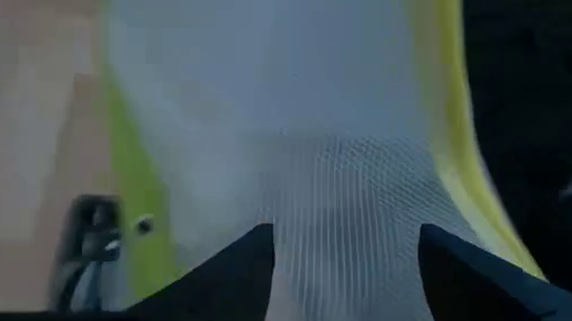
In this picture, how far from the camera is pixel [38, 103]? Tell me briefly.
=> Maybe 28.1 centimetres.
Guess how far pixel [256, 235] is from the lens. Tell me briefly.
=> Somewhere near 9.6 centimetres.
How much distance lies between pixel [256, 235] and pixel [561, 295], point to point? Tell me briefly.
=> Estimated: 6.7 centimetres.
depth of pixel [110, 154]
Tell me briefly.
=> Depth: 27.7 centimetres.
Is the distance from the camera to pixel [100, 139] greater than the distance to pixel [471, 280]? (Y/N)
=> Y
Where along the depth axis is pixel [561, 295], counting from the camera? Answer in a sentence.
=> Its depth is about 6.0 centimetres.
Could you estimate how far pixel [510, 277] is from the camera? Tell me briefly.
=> 6.8 centimetres or so.
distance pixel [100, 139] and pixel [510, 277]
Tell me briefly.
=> About 28.2 centimetres, straight-line.
